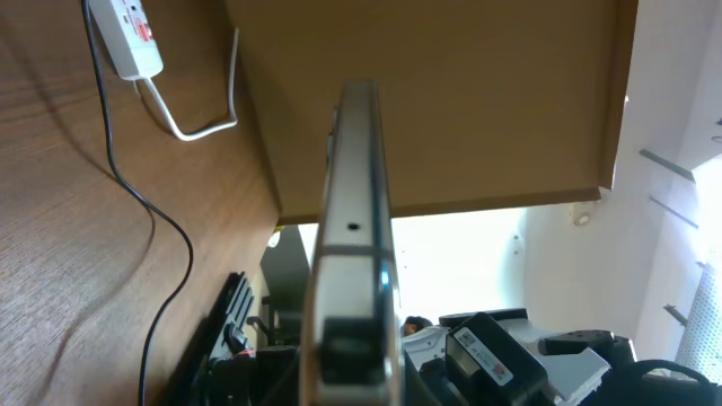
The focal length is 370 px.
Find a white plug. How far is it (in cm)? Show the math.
Position in the image: (133, 61)
Opposite edges: (106, 44), (148, 26)
Apparent span = sqrt((148 - 106)**2 + (44 - 26)**2) = 46 px
True span ~ 5.3 cm
Depth = focal length * true span / apparent span = 370 * 5.3 / 46 = 42.6 cm
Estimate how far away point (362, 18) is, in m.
0.725
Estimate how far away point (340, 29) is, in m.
0.737
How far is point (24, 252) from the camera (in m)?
0.277
